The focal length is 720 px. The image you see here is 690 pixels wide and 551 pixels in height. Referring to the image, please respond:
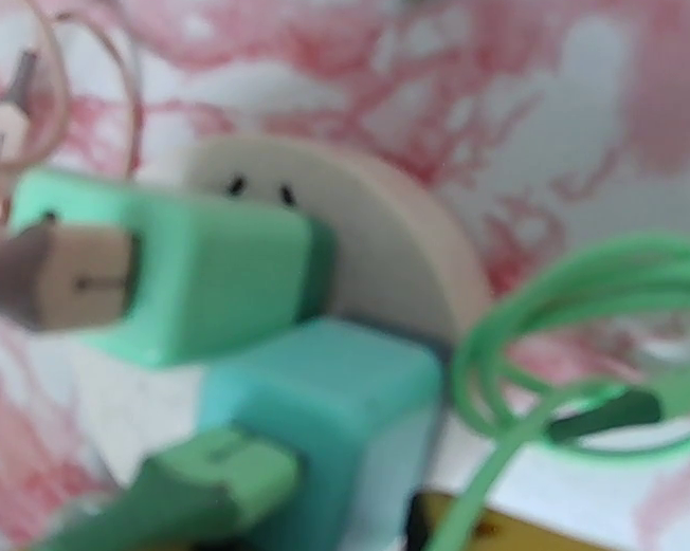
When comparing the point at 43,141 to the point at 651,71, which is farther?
the point at 43,141

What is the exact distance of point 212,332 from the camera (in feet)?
0.35

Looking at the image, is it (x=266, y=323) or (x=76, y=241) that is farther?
(x=266, y=323)

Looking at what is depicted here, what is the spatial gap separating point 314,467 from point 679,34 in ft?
0.36

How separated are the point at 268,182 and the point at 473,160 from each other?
0.05m

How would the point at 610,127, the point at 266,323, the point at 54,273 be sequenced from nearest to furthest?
the point at 54,273 → the point at 266,323 → the point at 610,127

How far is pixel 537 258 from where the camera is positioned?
147mm

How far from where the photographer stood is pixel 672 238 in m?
0.13

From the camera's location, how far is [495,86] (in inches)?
5.80

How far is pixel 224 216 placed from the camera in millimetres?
104

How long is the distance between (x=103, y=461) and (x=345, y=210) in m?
0.13

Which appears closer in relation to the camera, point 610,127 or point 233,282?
point 233,282

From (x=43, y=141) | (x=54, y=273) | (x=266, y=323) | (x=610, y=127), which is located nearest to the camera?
(x=54, y=273)

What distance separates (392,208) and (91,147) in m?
0.11

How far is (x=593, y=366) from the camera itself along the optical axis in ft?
0.47

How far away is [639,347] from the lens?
14.0 cm

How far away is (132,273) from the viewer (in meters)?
0.10

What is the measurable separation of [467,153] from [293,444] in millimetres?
83

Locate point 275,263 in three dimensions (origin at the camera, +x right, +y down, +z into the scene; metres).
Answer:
(-0.011, -0.002, 0.115)

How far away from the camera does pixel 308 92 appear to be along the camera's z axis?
166 mm

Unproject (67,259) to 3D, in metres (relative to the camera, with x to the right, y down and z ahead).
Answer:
(-0.037, -0.001, 0.089)

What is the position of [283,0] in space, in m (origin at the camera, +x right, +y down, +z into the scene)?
(-0.015, -0.068, 0.167)

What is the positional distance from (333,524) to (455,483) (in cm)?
4.8
